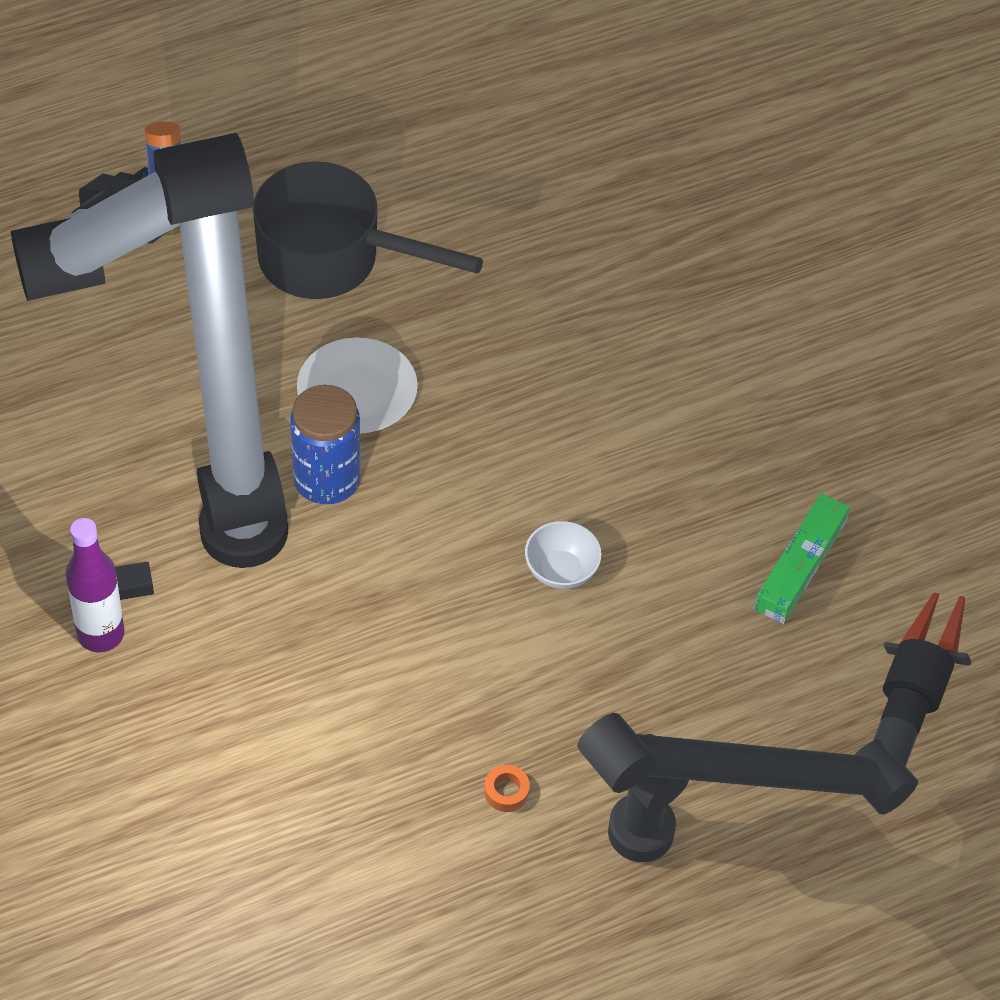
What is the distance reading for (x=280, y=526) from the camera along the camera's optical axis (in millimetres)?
3336

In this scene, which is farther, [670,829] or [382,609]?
[382,609]

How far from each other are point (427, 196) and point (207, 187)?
2.824 feet

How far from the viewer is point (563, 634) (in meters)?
3.300

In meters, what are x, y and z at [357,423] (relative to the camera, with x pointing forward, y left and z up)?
(3.309, 0.180, 0.097)

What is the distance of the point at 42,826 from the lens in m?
3.119

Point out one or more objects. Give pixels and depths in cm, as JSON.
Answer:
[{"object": "bowl", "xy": [562, 554], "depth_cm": 336.4}, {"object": "bottle", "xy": [93, 591], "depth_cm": 314.6}]

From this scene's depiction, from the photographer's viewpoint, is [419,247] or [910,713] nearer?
[910,713]

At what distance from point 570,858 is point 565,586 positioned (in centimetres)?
36.7

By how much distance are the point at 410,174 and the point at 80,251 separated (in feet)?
2.668

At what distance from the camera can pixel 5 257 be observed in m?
3.617

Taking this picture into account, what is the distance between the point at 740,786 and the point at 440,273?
883 millimetres

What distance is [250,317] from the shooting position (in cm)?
357.3

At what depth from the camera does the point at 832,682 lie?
3274 mm

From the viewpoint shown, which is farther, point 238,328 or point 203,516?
point 203,516

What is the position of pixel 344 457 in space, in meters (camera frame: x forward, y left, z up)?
(3.321, 0.198, 0.054)

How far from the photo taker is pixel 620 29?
3.913 metres

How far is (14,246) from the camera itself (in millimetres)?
3082
